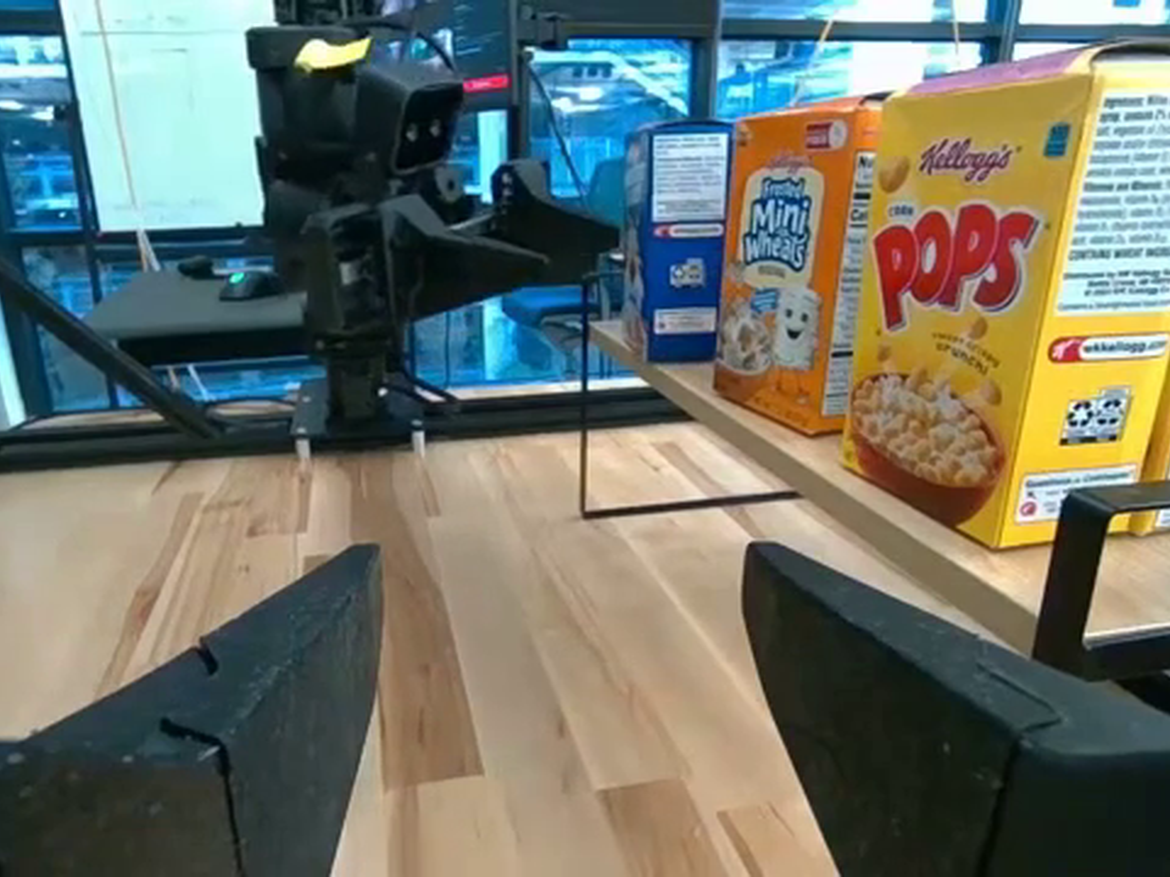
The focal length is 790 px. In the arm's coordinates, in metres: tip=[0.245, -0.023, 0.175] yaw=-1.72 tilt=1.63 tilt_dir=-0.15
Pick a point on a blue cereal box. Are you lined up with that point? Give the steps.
Blue cereal box: pixel (681, 149)
Where the gripper would land if it went straight down: below the picture
Gap right in the picture ≈ 0.083 m
Gap up in the picture ≈ 0.330 m
Picture right, in the arm's axes = (cos(yaw), sin(yaw)) = (cos(-1.72), sin(-1.72)) = (-0.149, -0.989)
Picture up, in the arm's axes = (-sin(yaw), cos(yaw)) = (0.989, -0.149)
Move = gap right * picture right + gap up * picture up = 0.083 * (-0.149, -0.989) + 0.330 * (0.989, -0.149) = (0.314, -0.131) m
New position = tip + move = (0.245, -0.023) + (0.314, -0.131) = (0.559, -0.154) m
Distance to move = sqrt(0.314^2 + (-0.131)^2) = 0.340 m
Lined up (within 0.02 m)? 0.340 >= 0.02, so no
